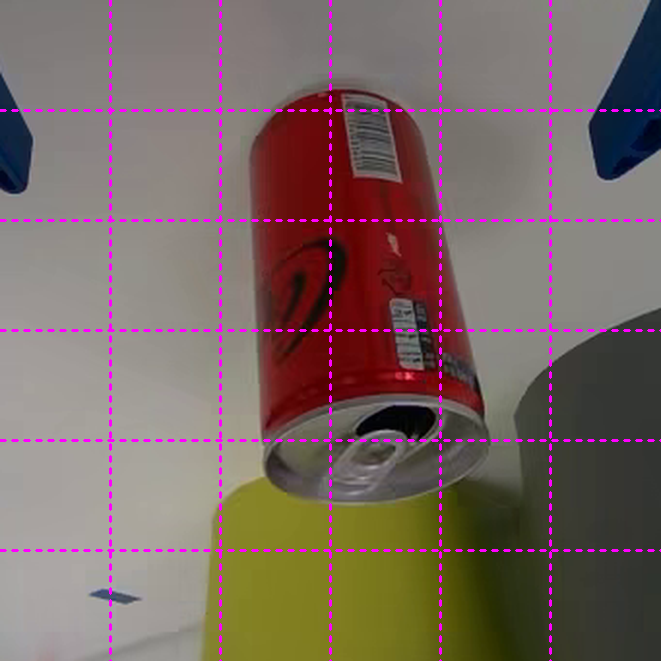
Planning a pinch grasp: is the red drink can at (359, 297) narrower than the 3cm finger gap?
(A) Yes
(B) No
(B)
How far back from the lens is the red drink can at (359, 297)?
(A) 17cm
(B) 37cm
(A)
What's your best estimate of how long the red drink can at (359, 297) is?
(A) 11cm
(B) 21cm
(A)
